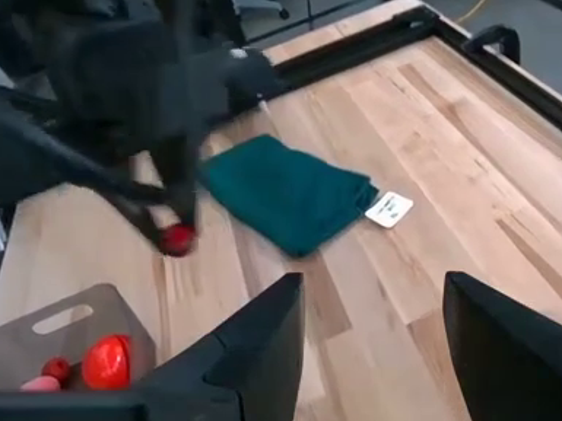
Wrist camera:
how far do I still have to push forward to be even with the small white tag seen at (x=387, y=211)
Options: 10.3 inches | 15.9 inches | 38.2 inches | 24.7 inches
15.9 inches
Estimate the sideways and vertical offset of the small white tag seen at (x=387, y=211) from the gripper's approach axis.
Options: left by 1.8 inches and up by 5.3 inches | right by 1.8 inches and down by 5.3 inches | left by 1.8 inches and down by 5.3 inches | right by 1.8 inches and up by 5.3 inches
right by 1.8 inches and down by 5.3 inches
